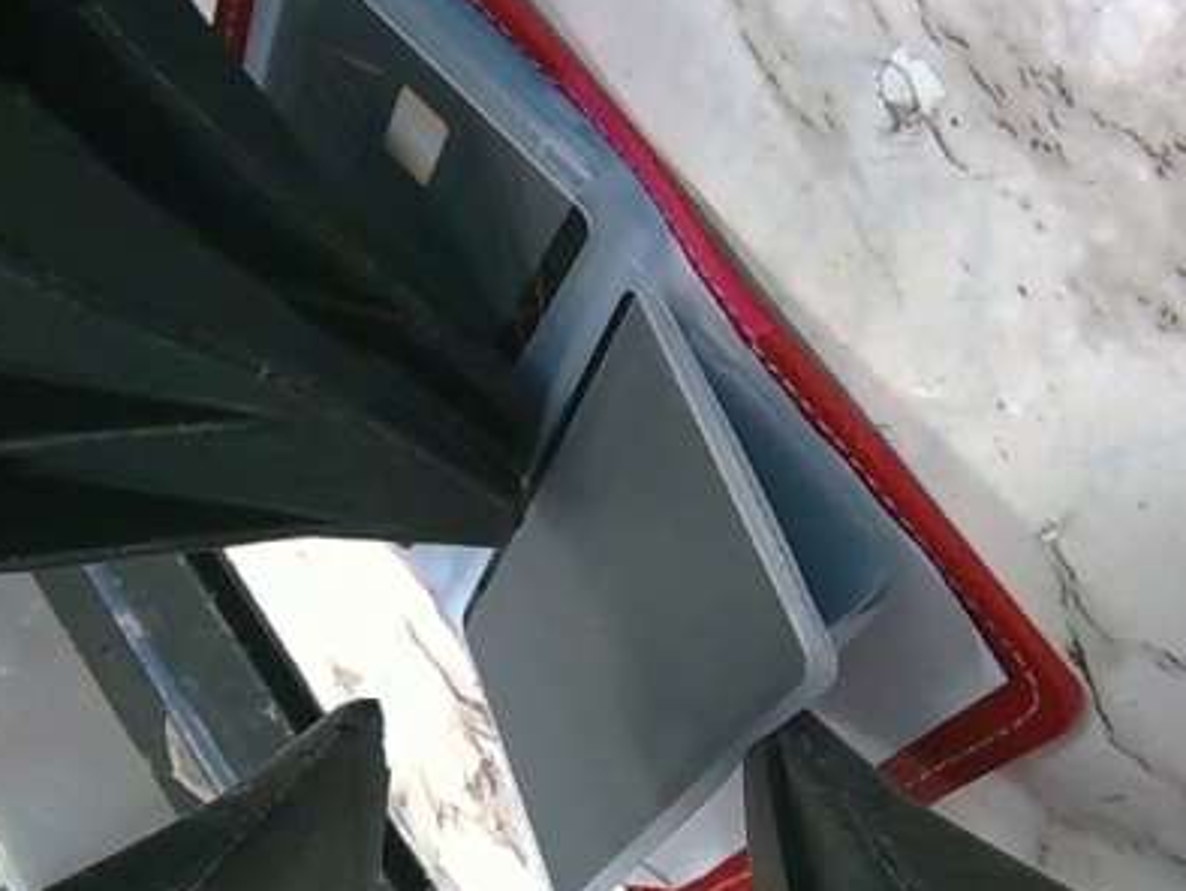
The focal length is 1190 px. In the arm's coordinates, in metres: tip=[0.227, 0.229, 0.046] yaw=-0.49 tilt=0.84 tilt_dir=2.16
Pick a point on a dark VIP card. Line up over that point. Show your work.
Dark VIP card: pixel (477, 227)
Spot straight below the gripper: (641, 687)
Gap right in the picture ~ -0.037 m
Gap up in the picture ~ 0.053 m
Picture right, in the arm's axes = (cos(yaw), sin(yaw)) = (cos(-0.49), sin(-0.49)) = (0.882, -0.471)
Picture up, in the arm's axes = (-sin(yaw), cos(yaw)) = (0.471, 0.882)
Move = gap right * picture right + gap up * picture up = -0.037 * (0.882, -0.471) + 0.053 * (0.471, 0.882) = (-0.008, 0.064) m
New position = tip + move = (0.227, 0.229) + (-0.008, 0.064) = (0.219, 0.293) m
Length of the move = sqrt((-0.008)**2 + 0.064**2) = 0.064 m
Already lined up (within 0.02 m)? 0.064 >= 0.02, so no
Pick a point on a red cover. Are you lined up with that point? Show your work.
Red cover: pixel (1033, 708)
Spot straight below the gripper: (641, 687)
Gap right in the picture ~ 0.044 m
Gap up in the picture ~ 0.007 m
Picture right, in the arm's axes = (cos(yaw), sin(yaw)) = (cos(-0.49), sin(-0.49)) = (0.882, -0.471)
Picture up, in the arm's axes = (-sin(yaw), cos(yaw)) = (0.471, 0.882)
Move = gap right * picture right + gap up * picture up = 0.044 * (0.882, -0.471) + 0.007 * (0.471, 0.882) = (0.042, -0.015) m
New position = tip + move = (0.227, 0.229) + (0.042, -0.015) = (0.269, 0.214) m
Length of the move = sqrt(0.042**2 + (-0.015)**2) = 0.045 m
Lined up (within 0.02 m)? 0.045 >= 0.02, so no
